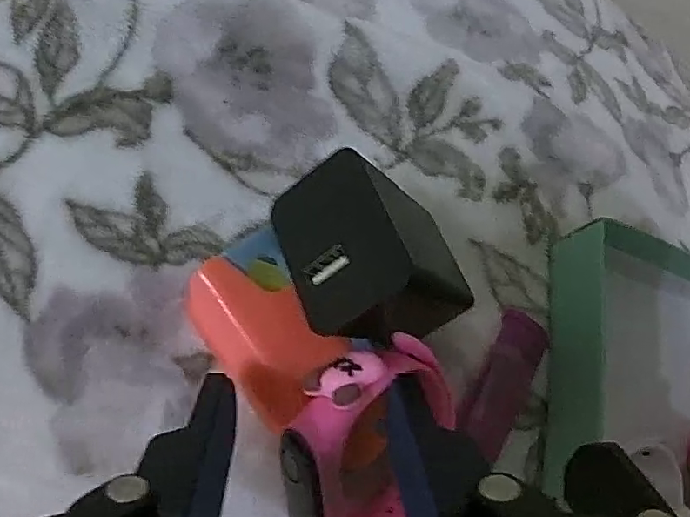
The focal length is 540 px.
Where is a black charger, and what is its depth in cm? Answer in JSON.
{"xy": [373, 269], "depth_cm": 12.6}
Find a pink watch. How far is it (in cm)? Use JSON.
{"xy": [344, 513], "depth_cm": 11.9}
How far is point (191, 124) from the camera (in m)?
0.175
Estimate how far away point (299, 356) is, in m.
0.134
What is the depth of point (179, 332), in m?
0.152
